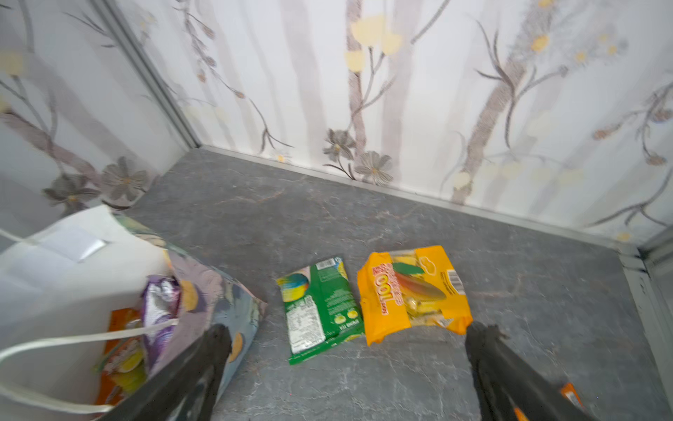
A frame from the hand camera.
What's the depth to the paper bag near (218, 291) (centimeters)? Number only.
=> 27.6
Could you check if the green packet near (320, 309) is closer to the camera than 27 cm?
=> no
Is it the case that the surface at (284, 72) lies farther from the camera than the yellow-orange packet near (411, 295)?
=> yes
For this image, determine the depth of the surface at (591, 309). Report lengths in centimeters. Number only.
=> 42.1
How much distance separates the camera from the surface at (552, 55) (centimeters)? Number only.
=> 35.0
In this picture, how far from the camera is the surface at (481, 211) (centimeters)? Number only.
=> 56.9
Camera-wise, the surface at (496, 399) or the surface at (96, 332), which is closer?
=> surface at (496, 399)
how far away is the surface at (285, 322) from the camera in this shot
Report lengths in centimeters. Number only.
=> 43.5
